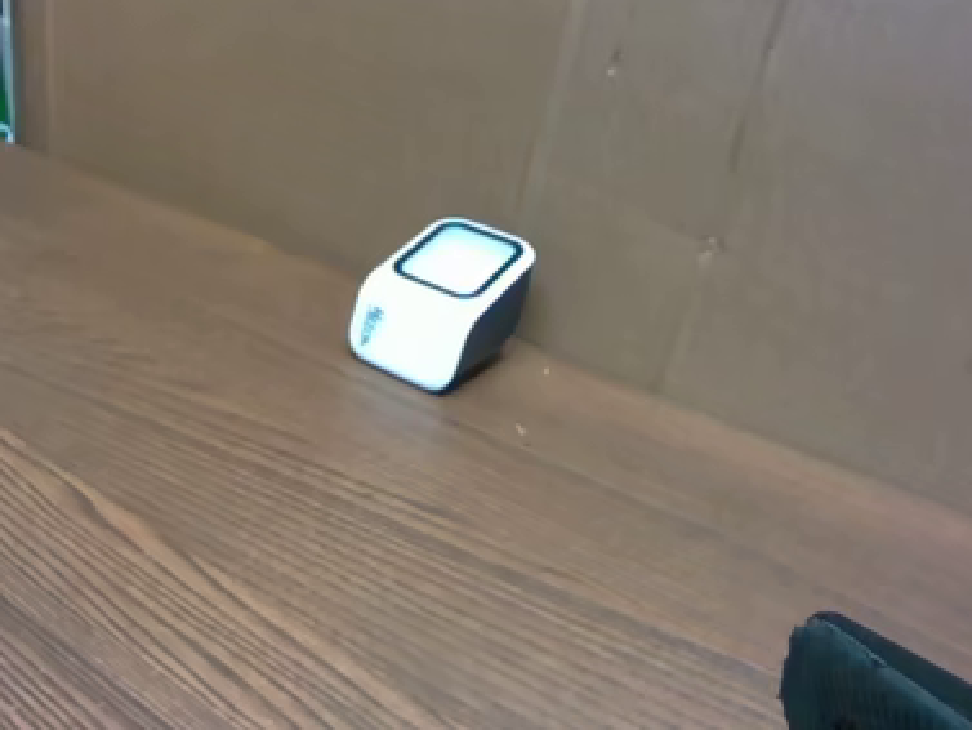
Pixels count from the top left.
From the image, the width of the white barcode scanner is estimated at 110 mm.
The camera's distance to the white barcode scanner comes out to 568 mm.
